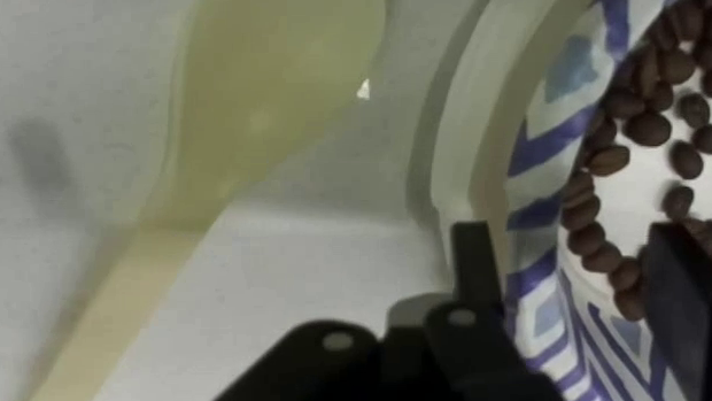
[request] Measure the straight-line distance from the point at (40, 176) to the plain plate at (498, 47). Report lengths in m. Return JSON.
[reply] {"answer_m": 0.096}
[request] Please tell me the depth of the plain plate at (498, 47) as seen from the camera. Report lengths in m. Return JSON.
[reply] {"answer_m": 0.174}
[request] The point at (348, 249) — depth in m? Return JSON.
[reply] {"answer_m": 0.198}
[request] Estimate the camera's range to the point at (59, 28). Report lengths in m. Return JSON.
[reply] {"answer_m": 0.161}
[request] What's the depth of the point at (103, 93) in this frame in m? Return JSON.
[reply] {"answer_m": 0.168}
[request] I need the actual distance from the point at (160, 282) to the point at (37, 178), not the on-screen one. Report lengths in m. Return JSON.
[reply] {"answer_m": 0.034}
[request] how far between the point at (103, 93) and the point at (348, 249)
Report lengths in m. Return JSON.
[reply] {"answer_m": 0.065}
[request] Estimate how far from the lens the point at (40, 176) is. Report lengths in m. Return JSON.
[reply] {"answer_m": 0.171}
